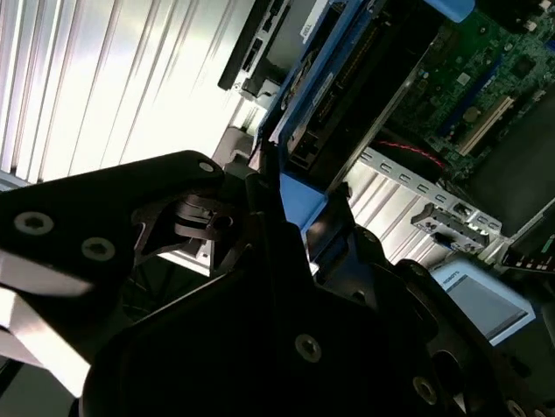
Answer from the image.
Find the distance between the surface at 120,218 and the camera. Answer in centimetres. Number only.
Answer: 7.6
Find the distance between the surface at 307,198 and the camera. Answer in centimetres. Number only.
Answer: 13.0
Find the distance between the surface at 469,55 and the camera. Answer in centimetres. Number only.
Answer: 41.0
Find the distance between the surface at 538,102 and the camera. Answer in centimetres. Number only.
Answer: 43.4
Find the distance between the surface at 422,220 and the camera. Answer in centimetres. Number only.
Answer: 39.5
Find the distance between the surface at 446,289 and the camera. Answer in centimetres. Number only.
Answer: 57.5
